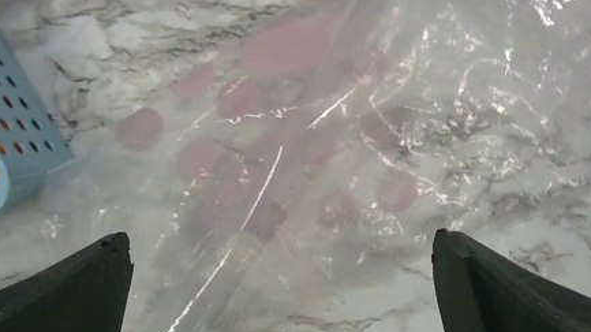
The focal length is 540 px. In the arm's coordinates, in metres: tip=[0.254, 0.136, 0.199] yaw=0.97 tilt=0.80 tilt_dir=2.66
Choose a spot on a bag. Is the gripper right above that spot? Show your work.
Bag: at (483, 70)
Where the gripper would land: (334, 185)
Error right in the image ≈ 0.089 m
Error up in the image ≈ 0.068 m
Image right, in the arm's axes = (cos(yaw), sin(yaw)) = (cos(0.97), sin(0.97)) = (0.565, 0.825)
Image up, in the arm's axes = (-sin(yaw), cos(yaw)) = (-0.825, 0.565)
Move = error right × image right + error up × image up = 0.089 × (0.565, 0.825) + 0.068 × (-0.825, 0.565) = (-0.006, 0.112) m
Target = tip + move = (0.254, 0.136) + (-0.006, 0.112) = (0.248, 0.248) m
Length of the move = √((-0.006)² + 0.112²) = 0.112 m
Lined up (within 0.02 m)? 0.112 ≥ 0.02, so no
